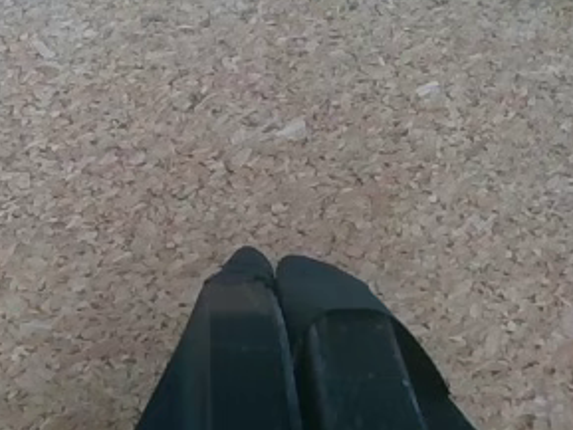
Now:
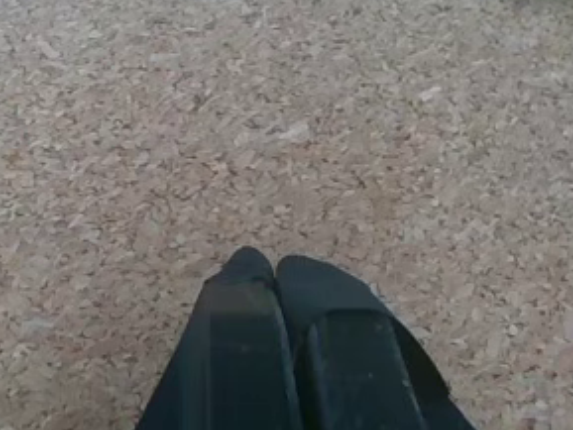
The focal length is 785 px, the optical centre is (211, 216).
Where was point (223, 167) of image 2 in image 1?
[220, 166]
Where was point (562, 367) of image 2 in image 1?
[560, 363]
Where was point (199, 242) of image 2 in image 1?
[196, 242]
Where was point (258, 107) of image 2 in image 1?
[255, 105]
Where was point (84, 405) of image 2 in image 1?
[83, 407]
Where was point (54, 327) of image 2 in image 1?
[52, 329]
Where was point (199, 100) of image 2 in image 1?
[195, 98]
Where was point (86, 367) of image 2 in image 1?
[84, 369]
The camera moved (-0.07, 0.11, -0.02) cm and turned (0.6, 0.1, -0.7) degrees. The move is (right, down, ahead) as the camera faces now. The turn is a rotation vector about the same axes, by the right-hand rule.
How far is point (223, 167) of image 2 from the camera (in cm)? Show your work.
Match in image 1: (220, 166)
Lens distortion: small
With the camera's turn undone = (220, 166) rotated by (-0.6, -0.1, 0.7) degrees = (219, 174)
Disparity in y = 174 − 167 = 7 px, too small to triangulate
Depth by eye ≈ 12.1 cm
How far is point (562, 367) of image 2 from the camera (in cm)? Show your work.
Match in image 1: (560, 363)
Lens distortion: small
With the camera's turn undone = (560, 363) rotated by (-0.6, -0.1, 0.7) degrees = (557, 376)
Disparity in y = 376 − 367 = 9 px, too small to triangulate
Depth by eye ≈ 10.1 cm
